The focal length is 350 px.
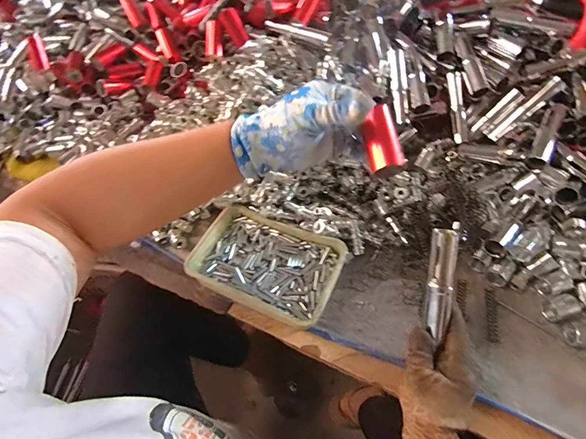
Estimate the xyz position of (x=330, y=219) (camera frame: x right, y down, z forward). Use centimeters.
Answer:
(5.7, 0.0, 53.4)

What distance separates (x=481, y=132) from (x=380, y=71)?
200 mm

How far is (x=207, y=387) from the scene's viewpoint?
0.92 metres

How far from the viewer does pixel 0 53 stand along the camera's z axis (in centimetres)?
73.0

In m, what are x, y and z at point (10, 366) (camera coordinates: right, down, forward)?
(-0.194, 0.101, 0.238)

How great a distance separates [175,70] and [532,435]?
2.440ft

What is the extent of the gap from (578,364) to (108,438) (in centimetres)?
51.0

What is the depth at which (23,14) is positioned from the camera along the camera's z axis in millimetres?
758

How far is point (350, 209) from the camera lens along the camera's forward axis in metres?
0.57

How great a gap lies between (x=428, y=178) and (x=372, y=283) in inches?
7.94

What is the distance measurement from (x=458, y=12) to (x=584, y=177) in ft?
1.17

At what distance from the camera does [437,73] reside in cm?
61.2

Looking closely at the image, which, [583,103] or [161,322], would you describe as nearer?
[583,103]

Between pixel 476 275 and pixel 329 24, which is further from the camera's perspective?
pixel 329 24

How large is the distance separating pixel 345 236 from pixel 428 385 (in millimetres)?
243

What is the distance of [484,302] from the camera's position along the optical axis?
48.2 centimetres

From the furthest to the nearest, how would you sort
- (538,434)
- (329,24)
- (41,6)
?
(41,6)
(329,24)
(538,434)

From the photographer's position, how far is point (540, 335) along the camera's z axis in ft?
1.47

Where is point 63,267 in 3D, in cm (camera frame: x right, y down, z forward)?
(-19.6, 4.1, 29.7)

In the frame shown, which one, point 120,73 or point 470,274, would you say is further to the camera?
point 120,73

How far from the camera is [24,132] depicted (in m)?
0.69

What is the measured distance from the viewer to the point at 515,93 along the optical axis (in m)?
0.56

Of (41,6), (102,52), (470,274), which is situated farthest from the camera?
(41,6)
